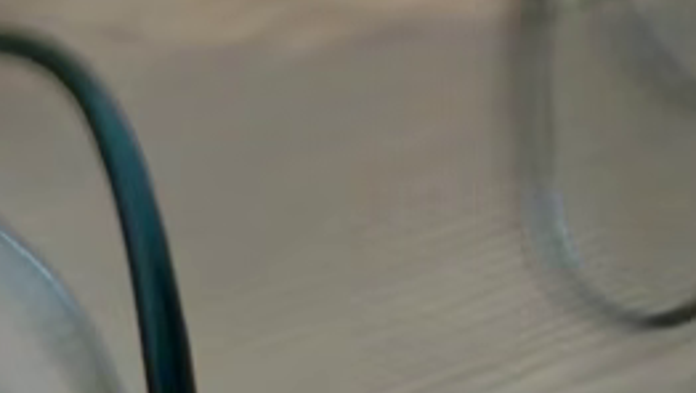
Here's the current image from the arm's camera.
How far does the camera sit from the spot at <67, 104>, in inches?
10 in
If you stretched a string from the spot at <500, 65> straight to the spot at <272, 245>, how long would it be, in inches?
6 in
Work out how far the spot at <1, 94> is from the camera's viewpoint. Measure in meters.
0.24 m
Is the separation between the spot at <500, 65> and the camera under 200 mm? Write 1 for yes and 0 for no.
0
